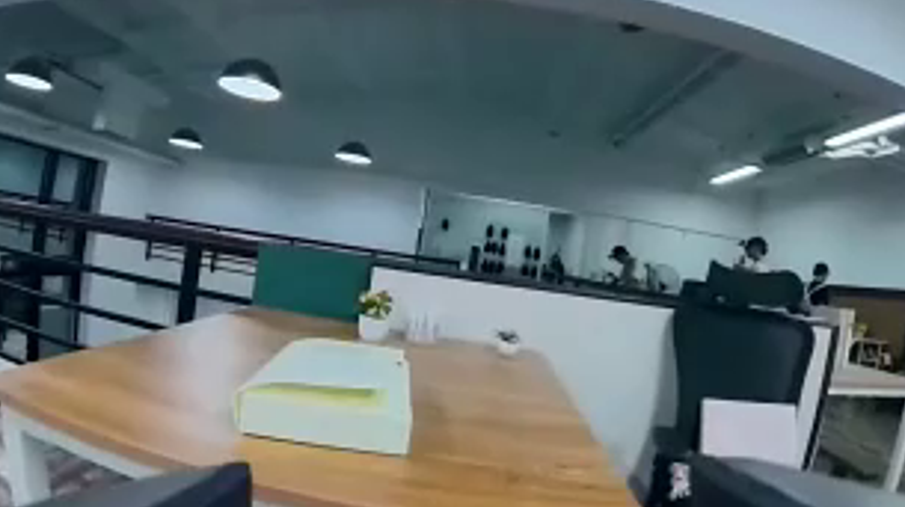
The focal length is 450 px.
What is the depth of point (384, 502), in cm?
46.6
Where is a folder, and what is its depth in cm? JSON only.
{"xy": [327, 395], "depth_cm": 57.6}
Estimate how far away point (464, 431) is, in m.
0.713
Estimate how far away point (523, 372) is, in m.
1.159
